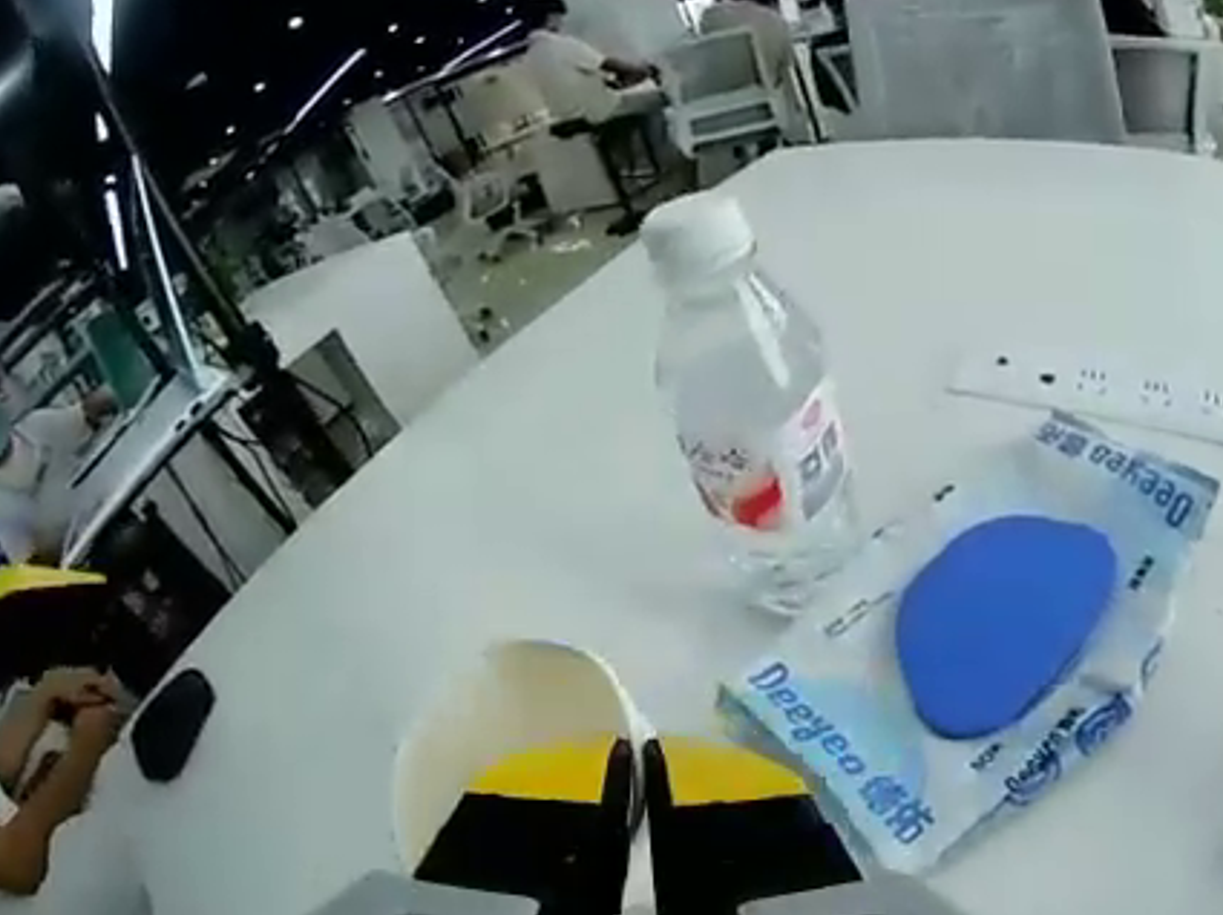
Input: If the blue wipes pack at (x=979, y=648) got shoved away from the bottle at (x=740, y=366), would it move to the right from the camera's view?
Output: Yes
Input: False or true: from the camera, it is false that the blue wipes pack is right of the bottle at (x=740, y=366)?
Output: False
